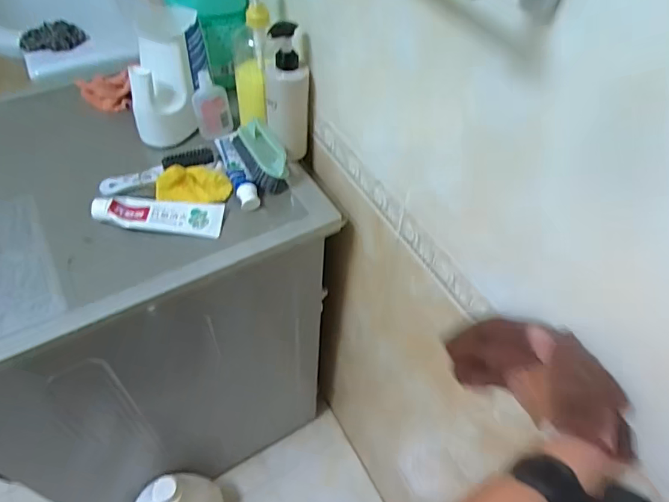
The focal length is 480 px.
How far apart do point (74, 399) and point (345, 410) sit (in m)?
0.771

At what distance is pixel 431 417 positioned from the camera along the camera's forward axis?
0.822 m

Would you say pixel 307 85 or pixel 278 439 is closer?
pixel 307 85

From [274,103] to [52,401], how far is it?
0.554m

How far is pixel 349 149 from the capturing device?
0.735m

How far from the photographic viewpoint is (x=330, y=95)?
2.391ft

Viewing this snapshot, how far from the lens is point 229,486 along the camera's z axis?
1284 mm

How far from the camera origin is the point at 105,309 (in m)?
0.623

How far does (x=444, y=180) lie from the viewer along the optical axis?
550 mm

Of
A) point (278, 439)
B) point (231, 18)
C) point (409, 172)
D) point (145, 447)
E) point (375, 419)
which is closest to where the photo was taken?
point (409, 172)

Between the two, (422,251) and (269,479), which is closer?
(422,251)

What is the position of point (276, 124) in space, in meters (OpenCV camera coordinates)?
(-0.096, -0.210, 0.793)

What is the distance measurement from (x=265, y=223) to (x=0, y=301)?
0.380 meters

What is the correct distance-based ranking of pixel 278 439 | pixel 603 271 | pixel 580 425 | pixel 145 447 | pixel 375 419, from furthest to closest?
pixel 278 439
pixel 375 419
pixel 145 447
pixel 603 271
pixel 580 425

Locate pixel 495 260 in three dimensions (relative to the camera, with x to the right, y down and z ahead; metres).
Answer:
(0.174, 0.010, 0.516)

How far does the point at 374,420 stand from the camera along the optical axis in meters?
1.163

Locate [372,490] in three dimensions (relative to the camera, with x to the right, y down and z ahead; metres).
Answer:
(0.105, 0.663, 1.328)

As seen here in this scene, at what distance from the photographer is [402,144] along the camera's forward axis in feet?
1.967

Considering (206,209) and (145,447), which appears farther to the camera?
(145,447)

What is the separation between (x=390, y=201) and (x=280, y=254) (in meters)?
0.188

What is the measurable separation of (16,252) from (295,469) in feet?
2.997

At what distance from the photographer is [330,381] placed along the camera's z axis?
1.362m

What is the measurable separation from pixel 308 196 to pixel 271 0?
0.314 metres
